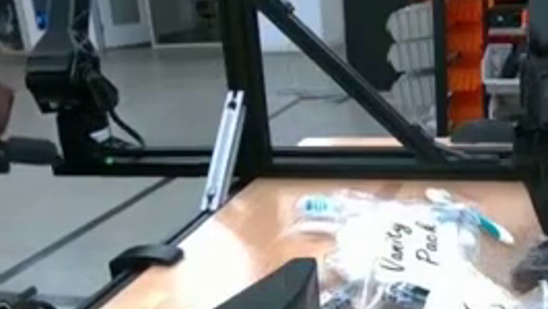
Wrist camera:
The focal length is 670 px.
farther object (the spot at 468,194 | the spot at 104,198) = the spot at 104,198
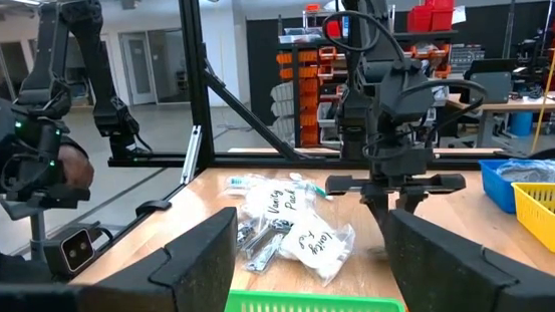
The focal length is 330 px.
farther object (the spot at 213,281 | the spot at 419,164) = the spot at 419,164
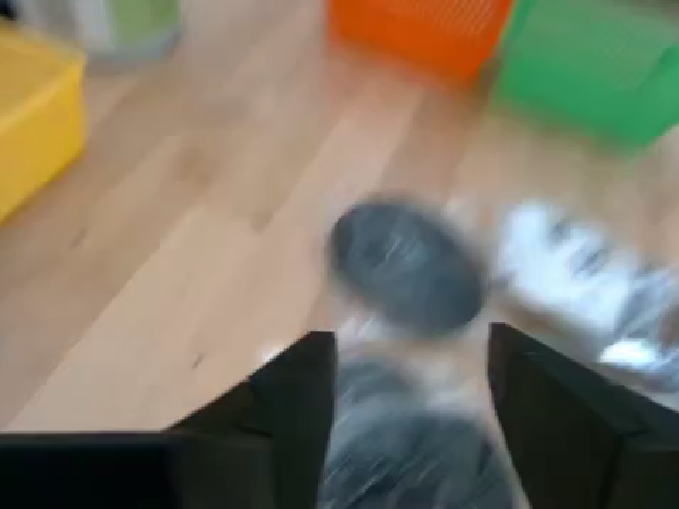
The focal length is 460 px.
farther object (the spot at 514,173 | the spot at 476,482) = the spot at 514,173
